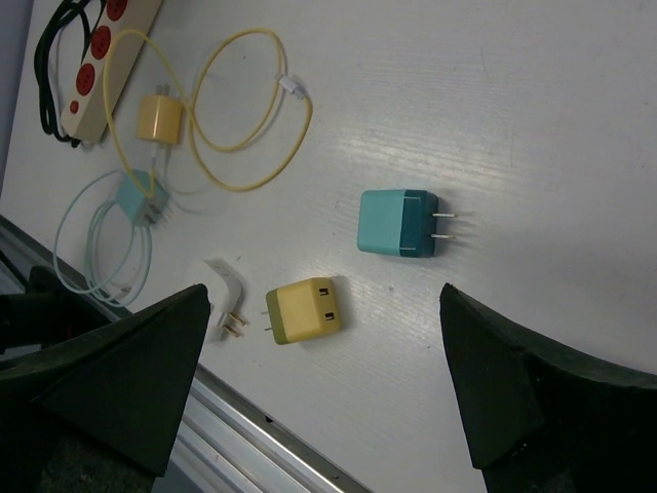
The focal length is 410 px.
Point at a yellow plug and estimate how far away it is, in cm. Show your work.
Pixel: (302, 307)
Opposite edges: (270, 317), (335, 303)
Size in pixels = √((335 - 270)² + (317 - 303)²) = 66 px
Physical size ≈ 4.9 cm
Depth = focal length × physical size / size in pixels = 410 × 4.9 / 66 = 30.4 cm
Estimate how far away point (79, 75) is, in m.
0.45
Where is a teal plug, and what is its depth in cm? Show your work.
Pixel: (397, 221)
Opposite edges: (359, 218), (437, 225)
Size in pixels = √((437 - 359)² + (225 - 218)²) = 78 px
Physical size ≈ 4.9 cm
Depth = focal length × physical size / size in pixels = 410 × 4.9 / 78 = 25.8 cm
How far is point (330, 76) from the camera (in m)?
0.31
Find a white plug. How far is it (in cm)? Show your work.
Pixel: (213, 272)
Opposite edges: (210, 259), (222, 330)
Size in pixels = √((222 - 210)² + (330 - 259)²) = 72 px
Physical size ≈ 6.3 cm
Depth = focal length × physical size / size in pixels = 410 × 6.3 / 72 = 35.9 cm
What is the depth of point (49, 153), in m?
0.57
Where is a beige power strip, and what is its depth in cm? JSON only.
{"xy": [83, 115], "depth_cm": 45.1}
